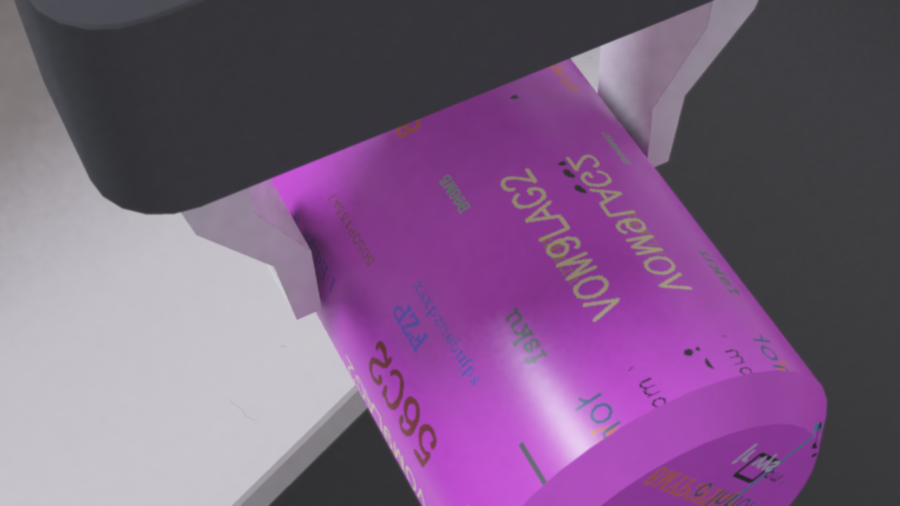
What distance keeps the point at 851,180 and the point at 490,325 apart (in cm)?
160.3

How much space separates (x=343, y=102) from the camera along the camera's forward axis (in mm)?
222

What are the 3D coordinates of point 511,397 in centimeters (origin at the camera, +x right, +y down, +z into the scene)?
(1.0, 2.3, 24.2)

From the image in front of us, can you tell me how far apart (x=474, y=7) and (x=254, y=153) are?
38 mm

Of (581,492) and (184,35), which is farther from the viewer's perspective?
(581,492)

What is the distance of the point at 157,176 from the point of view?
0.217 metres

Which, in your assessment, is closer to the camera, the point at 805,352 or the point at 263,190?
the point at 263,190

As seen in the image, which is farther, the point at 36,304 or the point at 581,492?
the point at 36,304

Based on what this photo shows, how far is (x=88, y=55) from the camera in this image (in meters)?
0.197

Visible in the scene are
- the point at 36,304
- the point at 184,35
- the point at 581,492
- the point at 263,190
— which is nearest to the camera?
the point at 184,35

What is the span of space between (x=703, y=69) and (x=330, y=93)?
0.090 meters

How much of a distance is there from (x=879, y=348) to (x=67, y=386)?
1192mm

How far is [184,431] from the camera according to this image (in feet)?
2.143

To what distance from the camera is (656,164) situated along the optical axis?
0.983 feet

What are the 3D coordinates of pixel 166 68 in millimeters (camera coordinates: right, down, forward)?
(-37, -24, 201)

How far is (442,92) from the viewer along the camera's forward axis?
231mm

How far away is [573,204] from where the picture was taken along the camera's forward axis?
25.8cm

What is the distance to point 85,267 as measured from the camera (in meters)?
0.692

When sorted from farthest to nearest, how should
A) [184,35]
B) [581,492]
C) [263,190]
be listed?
[263,190] > [581,492] > [184,35]

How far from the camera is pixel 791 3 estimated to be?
1.912m

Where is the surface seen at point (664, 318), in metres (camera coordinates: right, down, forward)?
(0.034, 0.010, 0.244)

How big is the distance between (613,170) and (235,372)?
42.3 centimetres

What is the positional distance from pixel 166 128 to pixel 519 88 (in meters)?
0.084
